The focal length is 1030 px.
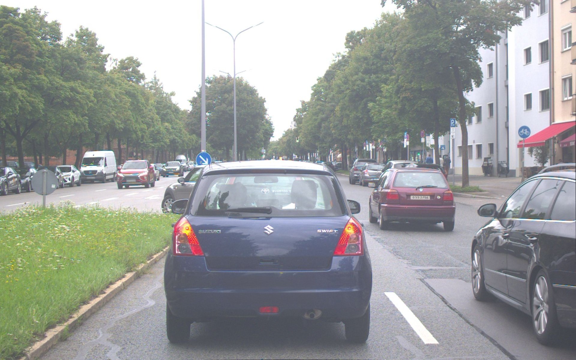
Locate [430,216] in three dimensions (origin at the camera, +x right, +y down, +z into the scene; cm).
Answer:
(305, 83, 2173)

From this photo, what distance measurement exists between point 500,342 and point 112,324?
11.3ft

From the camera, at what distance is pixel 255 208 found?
805cm

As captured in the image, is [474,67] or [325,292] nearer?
[325,292]

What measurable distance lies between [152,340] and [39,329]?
4.71 feet

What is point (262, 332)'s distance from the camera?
26.1 feet

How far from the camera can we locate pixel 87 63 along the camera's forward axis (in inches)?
2797

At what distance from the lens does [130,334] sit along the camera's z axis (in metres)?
8.84

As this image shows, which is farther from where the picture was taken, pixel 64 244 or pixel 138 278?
pixel 64 244

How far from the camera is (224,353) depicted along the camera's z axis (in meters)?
7.95

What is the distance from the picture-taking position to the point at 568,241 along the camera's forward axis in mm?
7498

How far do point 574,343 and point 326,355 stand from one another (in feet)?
6.08

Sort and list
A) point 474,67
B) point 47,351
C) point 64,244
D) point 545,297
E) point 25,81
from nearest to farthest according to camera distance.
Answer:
1. point 47,351
2. point 545,297
3. point 64,244
4. point 474,67
5. point 25,81

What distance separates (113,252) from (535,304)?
5.87 m

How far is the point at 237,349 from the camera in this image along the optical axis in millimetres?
7871

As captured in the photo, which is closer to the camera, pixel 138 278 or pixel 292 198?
pixel 292 198

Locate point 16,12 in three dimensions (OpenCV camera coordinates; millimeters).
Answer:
(-16391, -9914, 62468)

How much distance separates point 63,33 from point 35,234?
5431 cm

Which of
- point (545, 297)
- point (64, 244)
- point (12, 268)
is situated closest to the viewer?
point (545, 297)

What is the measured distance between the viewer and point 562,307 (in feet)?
26.4

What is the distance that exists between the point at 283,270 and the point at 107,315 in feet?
9.05

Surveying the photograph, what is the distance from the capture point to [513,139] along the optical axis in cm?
7199

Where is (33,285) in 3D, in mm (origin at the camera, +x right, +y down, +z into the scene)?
(-2442, 1052, 9951)
